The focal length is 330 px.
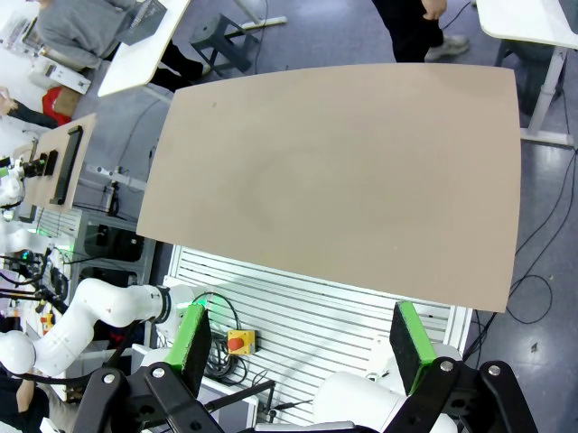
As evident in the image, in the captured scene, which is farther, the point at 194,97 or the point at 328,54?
the point at 328,54

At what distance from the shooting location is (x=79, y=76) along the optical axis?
3683mm

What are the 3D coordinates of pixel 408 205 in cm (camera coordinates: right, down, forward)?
(26.8, -3.9, 71.4)

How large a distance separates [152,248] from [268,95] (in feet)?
5.861

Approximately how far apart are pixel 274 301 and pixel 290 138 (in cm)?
48.9

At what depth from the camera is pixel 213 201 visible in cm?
98.3

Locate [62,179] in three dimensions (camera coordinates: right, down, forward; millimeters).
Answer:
(-1355, -252, 1595)

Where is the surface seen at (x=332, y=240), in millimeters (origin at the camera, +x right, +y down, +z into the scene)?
(100, 44, 783)

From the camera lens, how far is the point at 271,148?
921mm

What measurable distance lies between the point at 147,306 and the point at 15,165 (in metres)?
1.399

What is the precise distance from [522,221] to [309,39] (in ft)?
5.961

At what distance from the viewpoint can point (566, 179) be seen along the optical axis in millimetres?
1173

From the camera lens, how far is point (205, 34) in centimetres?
197.4

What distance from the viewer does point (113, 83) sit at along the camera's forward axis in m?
1.540

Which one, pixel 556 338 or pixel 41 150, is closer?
pixel 556 338

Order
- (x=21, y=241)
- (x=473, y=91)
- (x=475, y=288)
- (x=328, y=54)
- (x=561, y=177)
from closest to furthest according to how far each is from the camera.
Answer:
1. (x=475, y=288)
2. (x=473, y=91)
3. (x=561, y=177)
4. (x=21, y=241)
5. (x=328, y=54)

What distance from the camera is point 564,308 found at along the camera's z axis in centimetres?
108.4

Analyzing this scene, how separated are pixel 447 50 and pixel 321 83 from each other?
1.204m

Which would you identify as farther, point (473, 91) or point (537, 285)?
point (537, 285)

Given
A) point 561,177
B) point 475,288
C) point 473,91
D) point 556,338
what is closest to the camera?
point 475,288

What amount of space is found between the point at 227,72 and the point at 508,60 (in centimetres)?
202.7

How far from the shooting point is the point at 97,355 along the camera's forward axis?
2074 mm

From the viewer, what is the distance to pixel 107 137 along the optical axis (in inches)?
129.34
